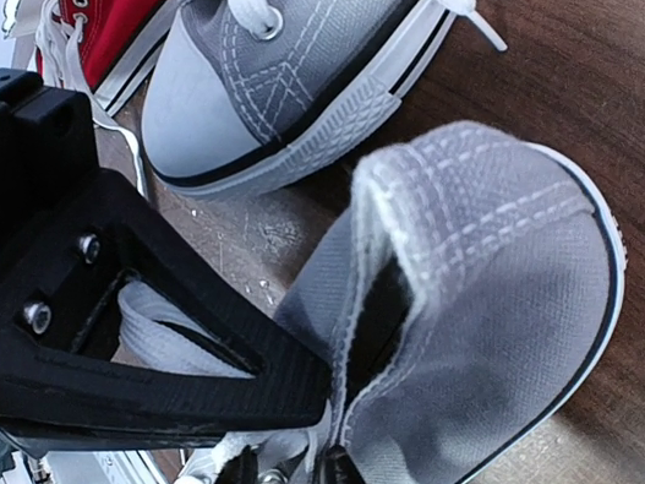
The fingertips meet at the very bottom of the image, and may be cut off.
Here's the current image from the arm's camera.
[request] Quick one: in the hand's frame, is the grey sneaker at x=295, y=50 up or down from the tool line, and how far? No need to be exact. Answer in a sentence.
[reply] The up/down offset of the grey sneaker at x=295, y=50 from the tool axis, in the gripper's frame, is 9 cm up.
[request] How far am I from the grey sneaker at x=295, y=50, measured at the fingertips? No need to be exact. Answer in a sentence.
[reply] The distance from the fingertips to the grey sneaker at x=295, y=50 is 10 cm.
